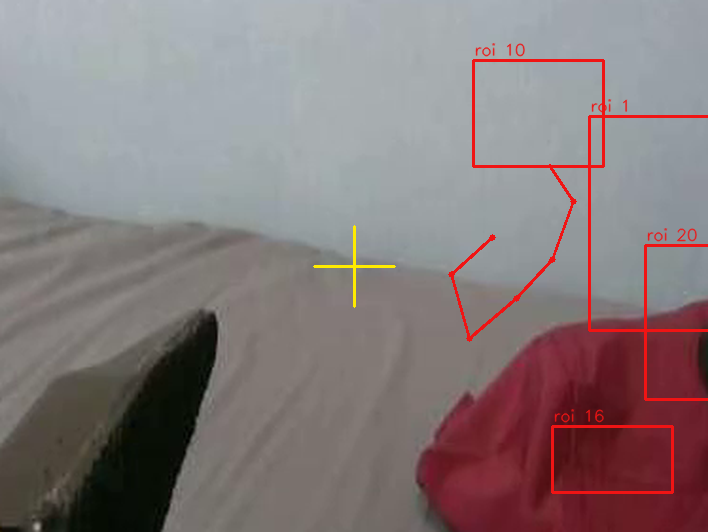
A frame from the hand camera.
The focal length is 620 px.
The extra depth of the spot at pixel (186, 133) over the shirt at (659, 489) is 537 mm.
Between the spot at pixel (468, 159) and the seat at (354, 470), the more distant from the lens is the spot at pixel (468, 159).
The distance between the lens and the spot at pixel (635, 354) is 395 mm.
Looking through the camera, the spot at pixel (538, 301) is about 655 mm away.
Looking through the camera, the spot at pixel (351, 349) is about 558 mm away.
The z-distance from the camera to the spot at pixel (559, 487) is 344 mm.
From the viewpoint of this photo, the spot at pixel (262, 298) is 641 mm away.
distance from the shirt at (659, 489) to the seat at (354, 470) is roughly 200 mm
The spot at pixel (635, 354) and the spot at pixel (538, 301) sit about 261 mm from each other.
